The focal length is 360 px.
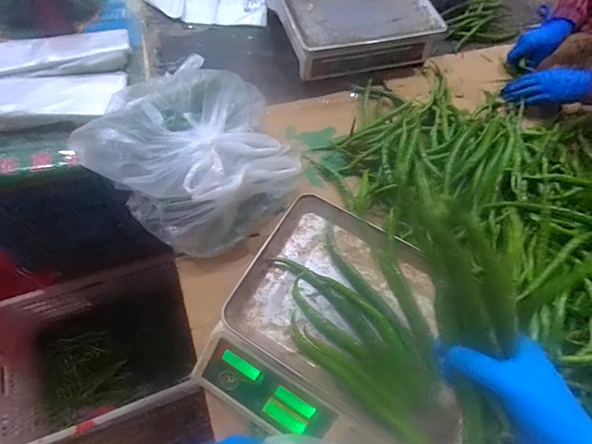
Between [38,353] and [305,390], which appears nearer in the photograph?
[305,390]

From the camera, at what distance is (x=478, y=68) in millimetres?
902

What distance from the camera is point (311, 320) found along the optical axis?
1.539 feet

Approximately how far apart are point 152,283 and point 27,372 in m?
0.470

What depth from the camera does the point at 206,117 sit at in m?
0.561

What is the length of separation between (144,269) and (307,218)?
857 mm

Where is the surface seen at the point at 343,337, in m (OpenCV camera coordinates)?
(0.059, 0.148, 0.472)

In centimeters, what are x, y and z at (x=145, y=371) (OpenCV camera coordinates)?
(-56.1, 55.7, 128.9)

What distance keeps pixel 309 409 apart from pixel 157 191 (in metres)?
0.380

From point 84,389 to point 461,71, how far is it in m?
1.475

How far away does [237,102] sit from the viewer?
0.575 m

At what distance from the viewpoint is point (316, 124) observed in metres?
0.793

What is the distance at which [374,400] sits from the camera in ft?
1.525

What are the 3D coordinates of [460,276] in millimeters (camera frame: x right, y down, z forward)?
(157, 53, 365)

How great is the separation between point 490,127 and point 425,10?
35.0 cm

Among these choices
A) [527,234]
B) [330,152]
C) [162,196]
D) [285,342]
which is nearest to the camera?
[285,342]

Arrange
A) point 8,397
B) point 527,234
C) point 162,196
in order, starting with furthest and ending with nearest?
point 8,397 > point 527,234 > point 162,196

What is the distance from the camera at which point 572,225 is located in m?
0.613

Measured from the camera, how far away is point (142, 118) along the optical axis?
21.75 inches

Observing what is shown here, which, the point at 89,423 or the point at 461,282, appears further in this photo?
the point at 89,423

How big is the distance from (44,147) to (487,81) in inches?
38.88

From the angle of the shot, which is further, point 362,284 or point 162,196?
point 162,196

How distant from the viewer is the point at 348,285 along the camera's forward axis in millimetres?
515
